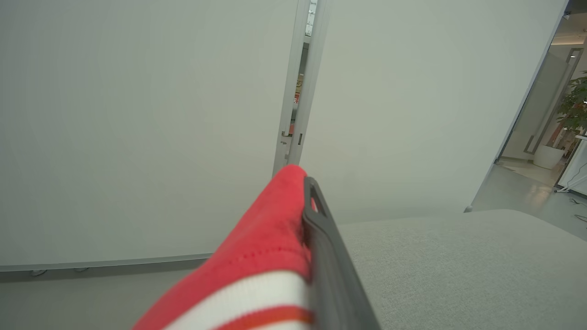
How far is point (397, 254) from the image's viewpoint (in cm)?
42.4

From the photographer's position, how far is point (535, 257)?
474 mm

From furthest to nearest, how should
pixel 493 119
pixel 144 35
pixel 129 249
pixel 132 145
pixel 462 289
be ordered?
pixel 493 119, pixel 129 249, pixel 132 145, pixel 144 35, pixel 462 289

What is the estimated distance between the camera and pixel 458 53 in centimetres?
71.0

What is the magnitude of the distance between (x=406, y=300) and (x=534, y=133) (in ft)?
13.688

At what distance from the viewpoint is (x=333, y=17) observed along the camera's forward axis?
1.832 feet

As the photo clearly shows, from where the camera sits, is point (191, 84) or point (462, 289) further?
point (191, 84)

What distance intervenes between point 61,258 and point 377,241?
32.36 inches

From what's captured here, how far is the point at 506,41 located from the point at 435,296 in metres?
0.922

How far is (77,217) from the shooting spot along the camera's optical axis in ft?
1.825

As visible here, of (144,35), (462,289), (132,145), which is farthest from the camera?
(132,145)

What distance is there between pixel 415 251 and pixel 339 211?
1.273 feet

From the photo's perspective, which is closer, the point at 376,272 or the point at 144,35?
the point at 376,272

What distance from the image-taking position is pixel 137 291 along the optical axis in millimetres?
620

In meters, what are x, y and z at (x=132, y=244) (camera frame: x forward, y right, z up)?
(0.631, -0.461, -0.231)

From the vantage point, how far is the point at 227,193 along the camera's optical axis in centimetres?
66.3

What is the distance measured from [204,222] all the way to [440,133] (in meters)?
0.877

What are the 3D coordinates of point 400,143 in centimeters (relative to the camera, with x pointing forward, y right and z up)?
(78.5, 37.8, 7.3)

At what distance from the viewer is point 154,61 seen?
483 mm

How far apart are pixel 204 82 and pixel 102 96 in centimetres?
21.9

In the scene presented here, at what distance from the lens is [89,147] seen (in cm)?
50.8

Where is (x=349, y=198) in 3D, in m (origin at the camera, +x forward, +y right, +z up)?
(0.814, 0.206, -0.126)

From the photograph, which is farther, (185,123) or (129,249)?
(129,249)
